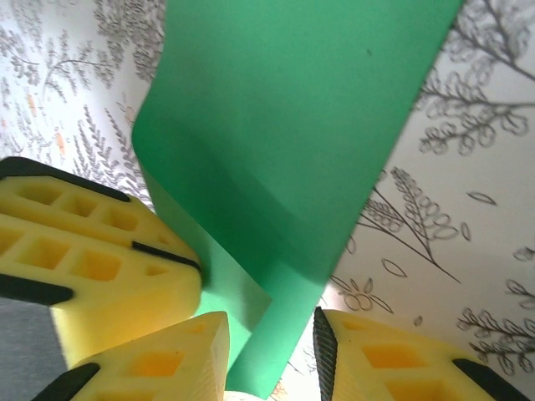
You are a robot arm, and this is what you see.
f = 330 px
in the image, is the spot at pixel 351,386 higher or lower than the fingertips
lower

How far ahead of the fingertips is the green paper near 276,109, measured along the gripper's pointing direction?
about 2.6 centimeters

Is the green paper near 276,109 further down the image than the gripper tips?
nope

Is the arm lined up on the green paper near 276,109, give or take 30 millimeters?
nope

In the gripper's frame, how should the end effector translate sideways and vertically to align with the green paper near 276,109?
0.1 centimeters right / 5.6 centimeters up

